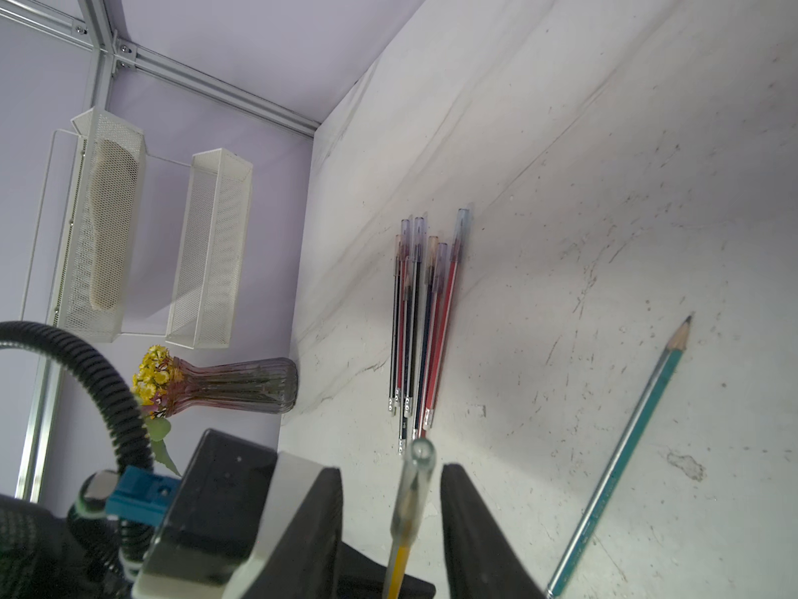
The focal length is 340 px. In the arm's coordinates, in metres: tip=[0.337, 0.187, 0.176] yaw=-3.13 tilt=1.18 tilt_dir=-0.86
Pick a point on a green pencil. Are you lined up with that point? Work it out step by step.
Green pencil: pixel (624, 451)
Where the gripper would land, going straight down: (646, 454)
Offset right in the picture ≈ -0.009 m
Offset up in the picture ≈ 0.000 m
Picture right, in the arm's axes = (cos(yaw), sin(yaw)) = (cos(-3.13), sin(-3.13)) = (-1.000, -0.012)
Picture up, in the arm's axes = (-sin(yaw), cos(yaw)) = (0.012, -1.000)
Move = offset right × picture right + offset up × picture up = -0.009 × (-1.000, -0.012) + 0.000 × (0.012, -1.000) = (0.009, 0.000) m
New position = tip + move = (0.337, 0.187) + (0.009, 0.000) = (0.346, 0.187) m
Length of the move = √(0.009² + 0.000²) = 0.009 m
Lined up (within 0.02 m)? 0.009 < 0.02, so yes
